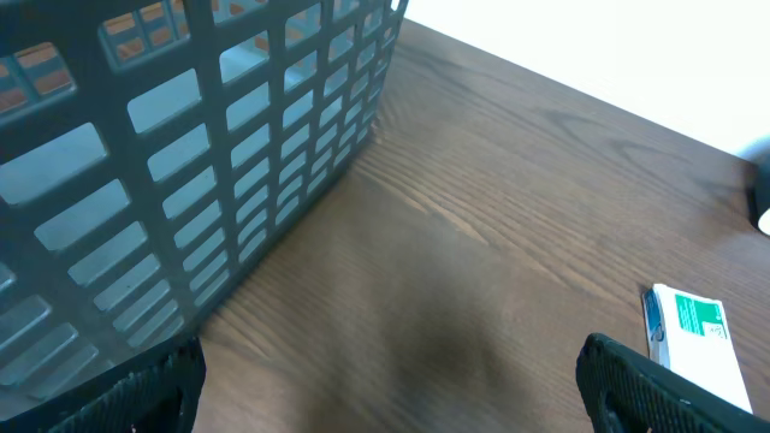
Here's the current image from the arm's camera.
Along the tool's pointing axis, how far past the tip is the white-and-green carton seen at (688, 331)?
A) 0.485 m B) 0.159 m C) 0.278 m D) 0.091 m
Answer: B
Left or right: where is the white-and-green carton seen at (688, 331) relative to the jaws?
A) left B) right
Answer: B
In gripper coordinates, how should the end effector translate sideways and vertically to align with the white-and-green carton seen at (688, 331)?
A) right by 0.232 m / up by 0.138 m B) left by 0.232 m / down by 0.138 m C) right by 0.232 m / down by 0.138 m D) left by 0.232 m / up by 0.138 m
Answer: C
